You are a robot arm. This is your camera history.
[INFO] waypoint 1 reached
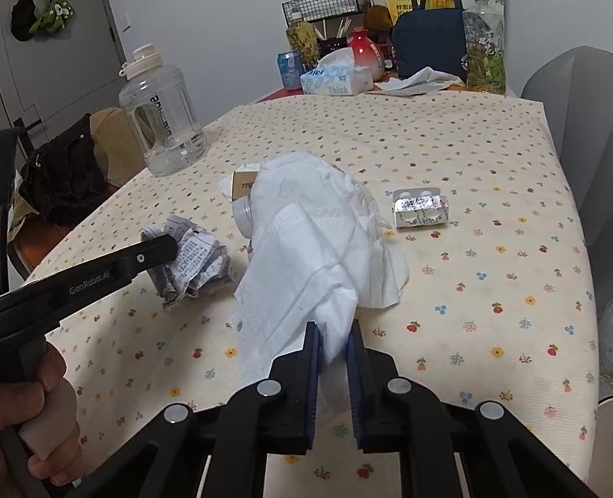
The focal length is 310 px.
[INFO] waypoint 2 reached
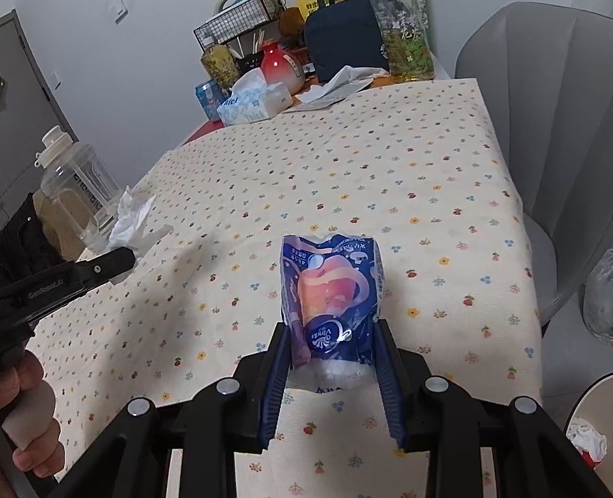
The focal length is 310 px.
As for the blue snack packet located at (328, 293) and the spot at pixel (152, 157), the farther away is the spot at pixel (152, 157).
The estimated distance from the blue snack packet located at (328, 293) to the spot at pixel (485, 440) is 8.7 centimeters.
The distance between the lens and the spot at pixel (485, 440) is 5.8 centimeters.
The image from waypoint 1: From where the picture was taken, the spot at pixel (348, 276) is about 12.8 centimeters away.
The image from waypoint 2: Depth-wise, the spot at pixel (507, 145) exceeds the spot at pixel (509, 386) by 40.5 centimeters.
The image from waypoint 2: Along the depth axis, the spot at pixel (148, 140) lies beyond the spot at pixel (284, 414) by 110.3 centimeters.
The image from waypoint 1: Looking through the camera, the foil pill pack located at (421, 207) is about 21.7 centimeters away.
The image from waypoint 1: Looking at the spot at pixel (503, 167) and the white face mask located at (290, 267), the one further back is the spot at pixel (503, 167).
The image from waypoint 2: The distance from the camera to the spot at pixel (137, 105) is 113.8 centimeters.
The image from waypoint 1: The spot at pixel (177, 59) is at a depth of 122.8 centimeters.
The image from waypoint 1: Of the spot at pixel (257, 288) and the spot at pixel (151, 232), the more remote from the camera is the spot at pixel (151, 232).
